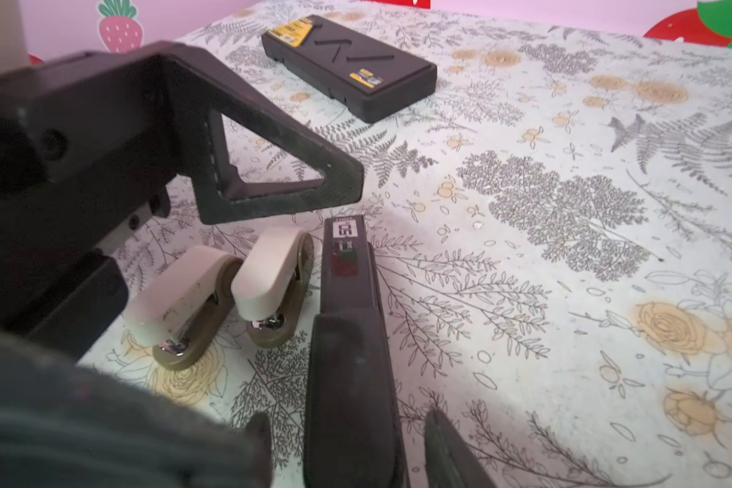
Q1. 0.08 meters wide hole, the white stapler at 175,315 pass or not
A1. Yep.

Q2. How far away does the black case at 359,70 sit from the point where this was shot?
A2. The black case at 359,70 sits 0.348 meters from the camera.

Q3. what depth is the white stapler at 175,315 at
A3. The white stapler at 175,315 has a depth from the camera of 0.174 meters.

